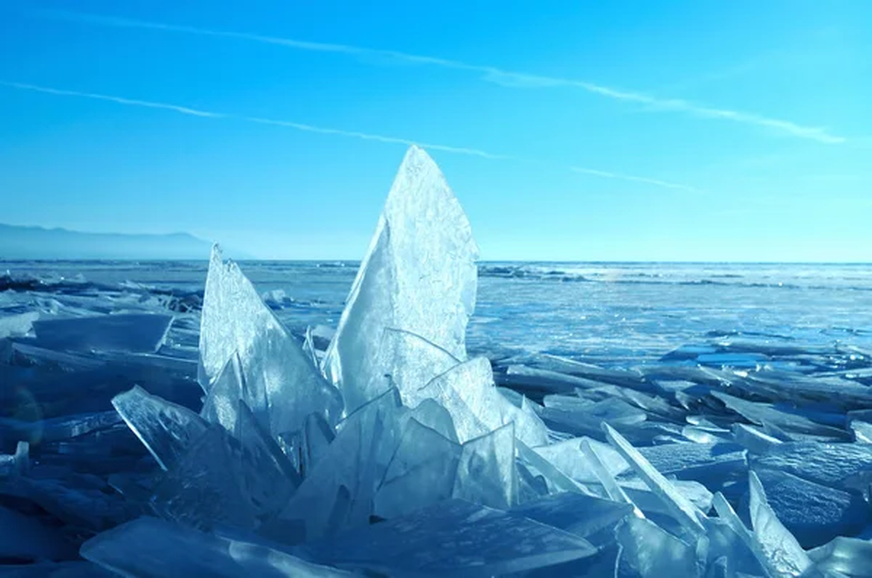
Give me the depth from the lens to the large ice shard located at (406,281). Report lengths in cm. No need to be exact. 300
